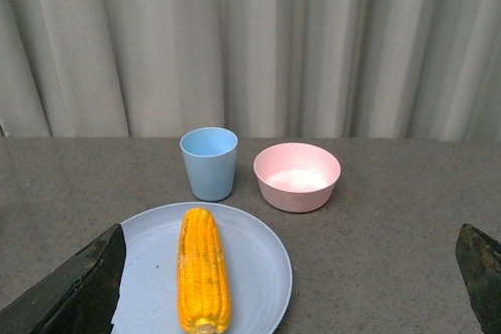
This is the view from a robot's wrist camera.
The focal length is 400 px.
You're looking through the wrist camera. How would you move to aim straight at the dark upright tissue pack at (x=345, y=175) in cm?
I can't find the dark upright tissue pack in this picture.
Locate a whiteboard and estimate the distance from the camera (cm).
I don't see a whiteboard.
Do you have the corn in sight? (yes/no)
yes
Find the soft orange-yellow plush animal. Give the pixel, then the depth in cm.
I don't see a soft orange-yellow plush animal.
